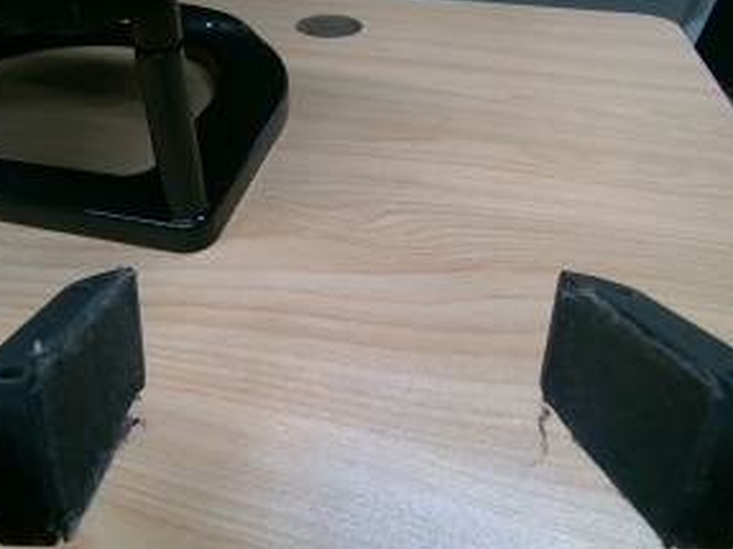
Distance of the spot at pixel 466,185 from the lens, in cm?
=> 26.3
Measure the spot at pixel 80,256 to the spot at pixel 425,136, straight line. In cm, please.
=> 17.9
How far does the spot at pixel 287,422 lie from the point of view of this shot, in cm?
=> 16.3
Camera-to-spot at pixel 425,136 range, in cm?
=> 29.4
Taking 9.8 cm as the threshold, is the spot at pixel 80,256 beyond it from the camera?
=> Yep
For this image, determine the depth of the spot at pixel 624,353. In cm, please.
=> 8.4
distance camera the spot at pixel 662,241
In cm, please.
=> 24.0
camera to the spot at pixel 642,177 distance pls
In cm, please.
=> 27.6
